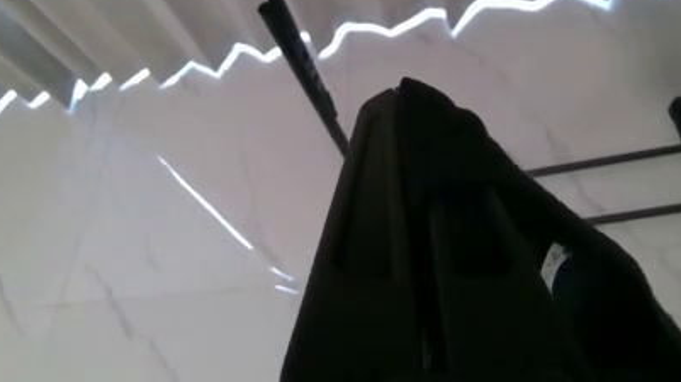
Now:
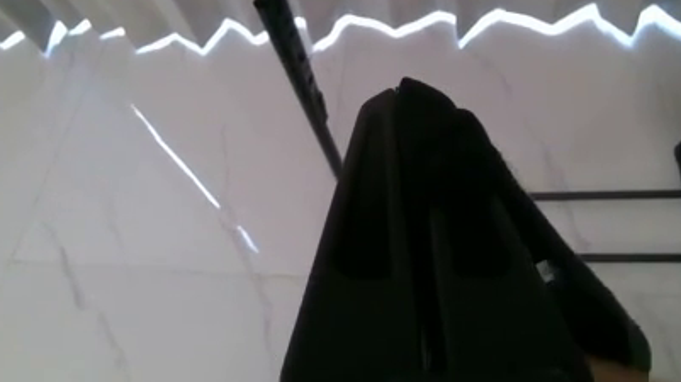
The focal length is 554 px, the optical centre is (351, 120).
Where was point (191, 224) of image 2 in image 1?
[224, 244]
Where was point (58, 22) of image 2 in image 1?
[79, 80]
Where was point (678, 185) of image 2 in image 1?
[676, 141]
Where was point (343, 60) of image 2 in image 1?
[347, 66]
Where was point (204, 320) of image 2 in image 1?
[248, 330]
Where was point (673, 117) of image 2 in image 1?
[663, 80]
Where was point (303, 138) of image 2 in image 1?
[318, 150]
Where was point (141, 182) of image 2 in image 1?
[173, 212]
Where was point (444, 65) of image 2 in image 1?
[440, 58]
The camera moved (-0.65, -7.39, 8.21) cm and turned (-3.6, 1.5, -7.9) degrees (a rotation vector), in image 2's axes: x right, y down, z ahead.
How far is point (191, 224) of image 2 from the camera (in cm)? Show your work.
Match in image 1: (224, 244)
Lens distortion: small
Corrected for the turn = (224, 244) rotated by (3.6, -1.5, 7.9) degrees = (197, 189)
Shift in y = 189 - 224 = -35 px
Pixels from centre = 189 - 120 = 69 px
Depth = (focal length * move down - pixels from centre * move ahead) / shift = (554 * (-7.39) - 69 * 8.21) / (-35) = (-4094.06 - 566.49) / (-35) = -4660.55 / (-35) = 133.2 cm
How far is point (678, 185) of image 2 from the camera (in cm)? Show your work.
Match in image 1: (676, 141)
Lens distortion: small
Corrected for the turn = (676, 141) rotated by (3.6, -1.5, 7.9) degrees = (652, 149)
Shift in y = 149 - 185 = -36 px
Pixels from centre = 149 - 120 = 29 px
Depth = (focal length * move down - pixels from centre * move ahead) / shift = (554 * (-7.39) - 29 * 8.21) / (-36) = (-4094.06 - 238.09) / (-36) = -4332.15 / (-36) = 120.3 cm
